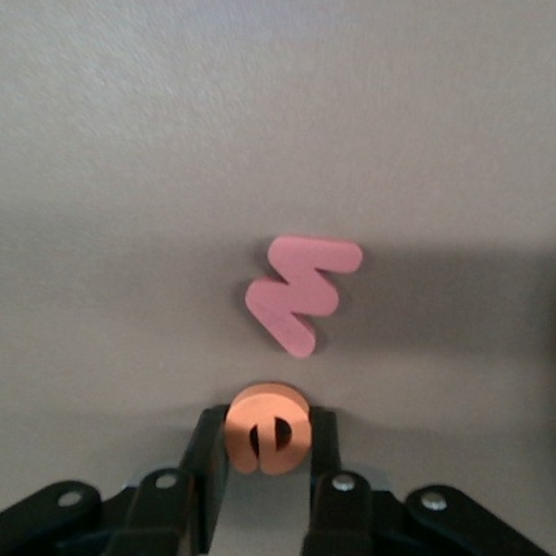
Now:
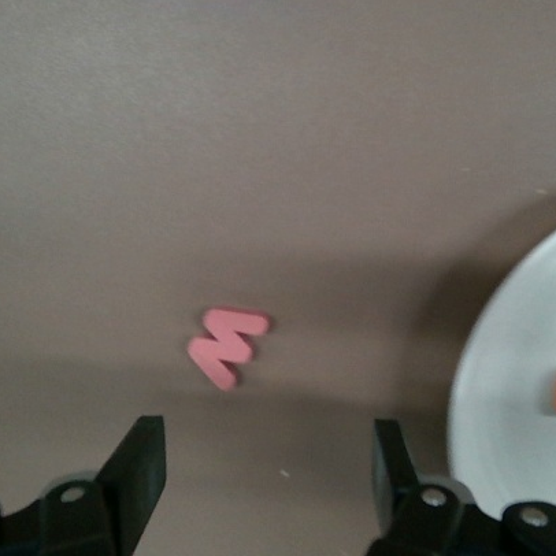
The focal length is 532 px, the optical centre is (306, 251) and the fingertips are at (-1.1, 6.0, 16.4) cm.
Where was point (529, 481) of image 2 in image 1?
out of view
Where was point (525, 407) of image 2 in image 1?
out of view
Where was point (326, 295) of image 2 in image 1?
[445, 211]
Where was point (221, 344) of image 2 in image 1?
[294, 288]
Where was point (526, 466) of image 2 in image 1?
out of view
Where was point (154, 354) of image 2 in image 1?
[194, 312]
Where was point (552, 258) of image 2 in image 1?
out of view
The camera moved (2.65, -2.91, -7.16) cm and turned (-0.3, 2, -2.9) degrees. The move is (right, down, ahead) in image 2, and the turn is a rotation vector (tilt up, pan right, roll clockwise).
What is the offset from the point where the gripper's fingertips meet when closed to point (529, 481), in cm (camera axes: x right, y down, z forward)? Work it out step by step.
Same point in image 1: out of view, so can't triangulate
Depth by eye: about 23.0 cm
Right of the camera: about 9.8 cm
Down from the camera: about 10.1 cm
Offset = (right, down, depth) - fingertips = (9.8, 10.1, 23.0) - (-1.1, 6.0, 16.4) = (10.9, 4.1, 6.6) cm
If I closed now, would that point be between the fingertips? no
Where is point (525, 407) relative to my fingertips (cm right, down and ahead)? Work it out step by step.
Same point in image 1: out of view, so can't triangulate
Depth by eye: about 22.5 cm
Right of the camera = (x - centre x) * depth / focal length = (525 - 306) * 22.5 / 532 = 9.3 cm
Down from the camera = (y - centre y) * depth / focal length = (407 - 251) * 22.5 / 532 = 6.6 cm
Offset = (right, down, depth) - fingertips = (9.3, 6.6, 22.5) - (-1.1, 6.0, 16.4) = (10.4, 0.6, 6.1) cm
If I closed now, would that point be between the fingertips? no
